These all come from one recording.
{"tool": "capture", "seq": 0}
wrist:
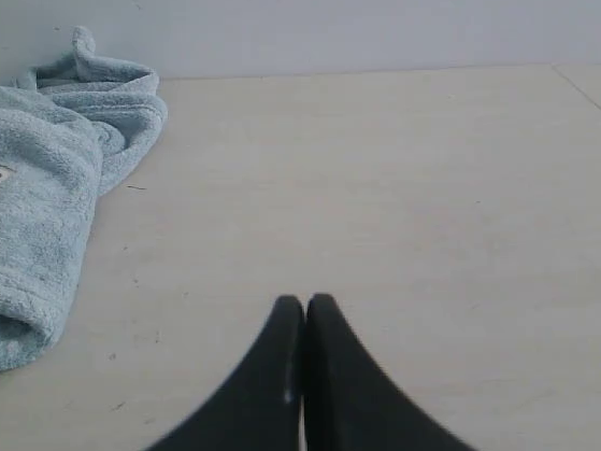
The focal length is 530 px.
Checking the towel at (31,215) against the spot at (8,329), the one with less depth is the spot at (8,329).
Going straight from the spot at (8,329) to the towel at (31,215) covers 8.7 cm.
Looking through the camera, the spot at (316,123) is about 55.1 cm away.
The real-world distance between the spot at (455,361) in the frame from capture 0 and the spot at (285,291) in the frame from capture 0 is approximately 11.6 cm.
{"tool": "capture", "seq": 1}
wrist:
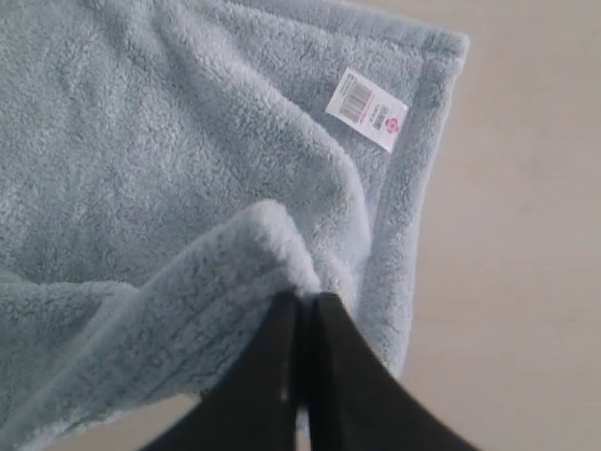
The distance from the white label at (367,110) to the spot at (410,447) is 26.7 cm.
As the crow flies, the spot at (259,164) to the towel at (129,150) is 7.4 cm.
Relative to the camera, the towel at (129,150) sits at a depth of 29.9 cm.
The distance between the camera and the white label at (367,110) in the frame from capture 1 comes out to 31.4 cm.
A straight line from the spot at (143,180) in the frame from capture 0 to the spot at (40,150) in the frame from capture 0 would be 9.0 cm long.
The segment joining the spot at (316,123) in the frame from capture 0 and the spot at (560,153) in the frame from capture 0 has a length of 23.7 cm.
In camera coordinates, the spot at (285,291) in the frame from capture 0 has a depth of 36.2 cm.
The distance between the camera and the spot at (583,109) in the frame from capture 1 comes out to 32.0 cm.
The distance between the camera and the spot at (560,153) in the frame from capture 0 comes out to 49.2 cm.
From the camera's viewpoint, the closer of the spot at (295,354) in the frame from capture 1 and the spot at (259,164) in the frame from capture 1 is the spot at (295,354) in the frame from capture 1.
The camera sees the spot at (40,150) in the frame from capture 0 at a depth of 40.8 cm.
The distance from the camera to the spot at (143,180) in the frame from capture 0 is 47.3 cm.
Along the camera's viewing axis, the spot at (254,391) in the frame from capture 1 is 7.9 cm out.
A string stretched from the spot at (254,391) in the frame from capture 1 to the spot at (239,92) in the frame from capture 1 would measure 24.4 cm.
